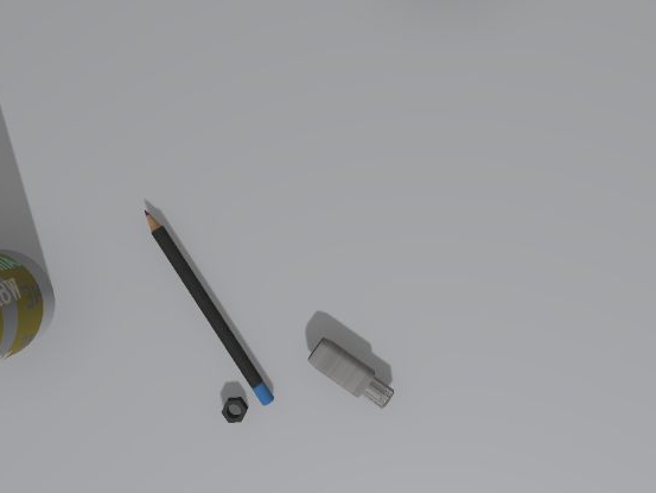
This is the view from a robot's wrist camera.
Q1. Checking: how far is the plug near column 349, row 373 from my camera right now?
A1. 15.6 inches

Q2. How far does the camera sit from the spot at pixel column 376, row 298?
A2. 15.9 inches

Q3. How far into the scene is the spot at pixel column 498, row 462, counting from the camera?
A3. 16.1 inches

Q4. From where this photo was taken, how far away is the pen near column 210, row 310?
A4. 15.8 inches

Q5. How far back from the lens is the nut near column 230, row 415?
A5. 16.2 inches

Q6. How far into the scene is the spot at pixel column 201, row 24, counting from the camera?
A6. 15.5 inches

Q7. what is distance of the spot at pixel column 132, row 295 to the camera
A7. 16.2 inches

